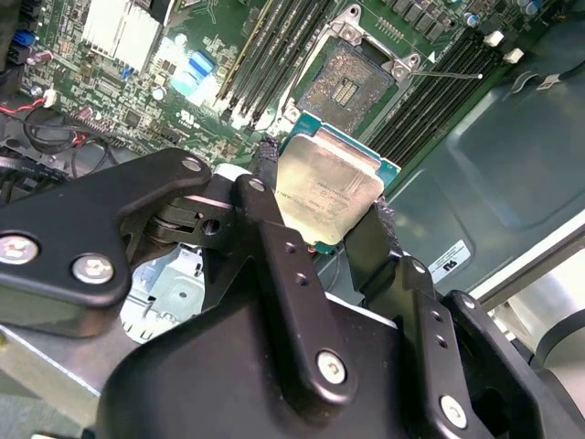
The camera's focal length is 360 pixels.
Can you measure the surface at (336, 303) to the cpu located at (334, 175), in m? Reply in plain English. From the surface at (336, 303) to the cpu located at (334, 175) it is 0.063 m.
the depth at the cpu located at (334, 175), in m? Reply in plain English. Looking through the camera, the cpu located at (334, 175) is about 0.140 m away.
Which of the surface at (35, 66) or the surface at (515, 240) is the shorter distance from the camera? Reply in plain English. Comparing how far the surface at (35, 66) and the surface at (515, 240) are from the camera, the nearer is the surface at (515, 240).
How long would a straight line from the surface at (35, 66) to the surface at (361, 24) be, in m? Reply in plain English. The actual distance between the surface at (35, 66) and the surface at (361, 24) is close to 0.247 m.
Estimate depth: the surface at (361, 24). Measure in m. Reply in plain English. The estimated depth of the surface at (361, 24) from the camera is 0.250 m.
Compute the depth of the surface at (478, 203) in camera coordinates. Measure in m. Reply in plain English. The z-distance from the camera to the surface at (478, 203) is 0.232 m.
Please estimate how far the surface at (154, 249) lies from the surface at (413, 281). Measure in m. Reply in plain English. The surface at (154, 249) and the surface at (413, 281) are 0.077 m apart.
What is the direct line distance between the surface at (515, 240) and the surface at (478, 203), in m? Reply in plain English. The surface at (515, 240) and the surface at (478, 203) are 0.046 m apart.
